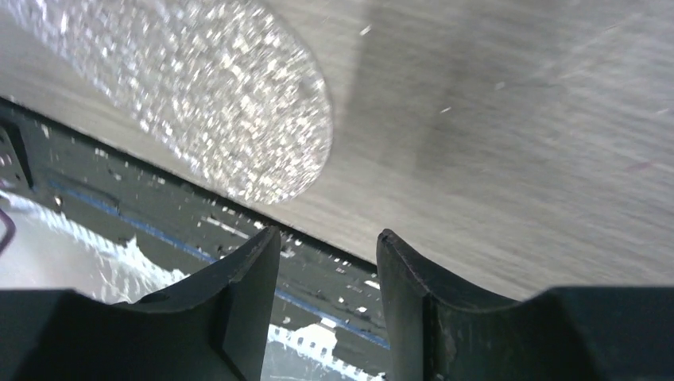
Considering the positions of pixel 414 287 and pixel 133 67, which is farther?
pixel 133 67

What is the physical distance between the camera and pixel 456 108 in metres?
0.151

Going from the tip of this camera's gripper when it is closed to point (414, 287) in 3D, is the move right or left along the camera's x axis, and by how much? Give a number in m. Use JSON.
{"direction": "right", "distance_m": 0.023}

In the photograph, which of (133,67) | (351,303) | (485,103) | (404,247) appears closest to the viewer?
(404,247)

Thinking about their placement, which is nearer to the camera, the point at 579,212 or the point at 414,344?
the point at 414,344

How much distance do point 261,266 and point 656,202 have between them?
0.162 m

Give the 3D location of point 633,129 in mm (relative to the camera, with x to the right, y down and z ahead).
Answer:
(117, -25, 132)

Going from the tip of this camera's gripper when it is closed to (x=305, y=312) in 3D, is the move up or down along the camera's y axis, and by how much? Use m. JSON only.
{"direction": "down", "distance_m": 0.073}

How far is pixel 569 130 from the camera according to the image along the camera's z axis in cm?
14.0

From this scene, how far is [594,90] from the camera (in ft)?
0.425

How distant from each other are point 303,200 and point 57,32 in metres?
0.188

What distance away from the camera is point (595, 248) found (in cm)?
16.1

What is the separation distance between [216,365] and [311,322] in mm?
213

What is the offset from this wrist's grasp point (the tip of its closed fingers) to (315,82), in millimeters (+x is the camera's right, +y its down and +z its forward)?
(-6, -73, 20)

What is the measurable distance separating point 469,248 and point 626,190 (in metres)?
0.073

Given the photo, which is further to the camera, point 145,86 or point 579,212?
point 145,86

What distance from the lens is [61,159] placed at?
0.952 ft

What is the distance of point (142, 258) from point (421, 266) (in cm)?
30.1

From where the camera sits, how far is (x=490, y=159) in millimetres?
158

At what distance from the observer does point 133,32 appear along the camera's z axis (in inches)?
7.63

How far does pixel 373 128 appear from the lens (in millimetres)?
171

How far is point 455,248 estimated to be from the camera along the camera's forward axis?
190 mm

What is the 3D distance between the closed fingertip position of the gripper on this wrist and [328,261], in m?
0.088

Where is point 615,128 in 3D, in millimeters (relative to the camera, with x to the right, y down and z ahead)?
(111, -26, 134)

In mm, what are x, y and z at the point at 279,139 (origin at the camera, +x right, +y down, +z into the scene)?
(-30, -32, 195)

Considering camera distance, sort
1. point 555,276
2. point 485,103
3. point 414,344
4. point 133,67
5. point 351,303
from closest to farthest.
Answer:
point 414,344 → point 485,103 → point 555,276 → point 133,67 → point 351,303

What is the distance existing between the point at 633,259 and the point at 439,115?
0.366ft
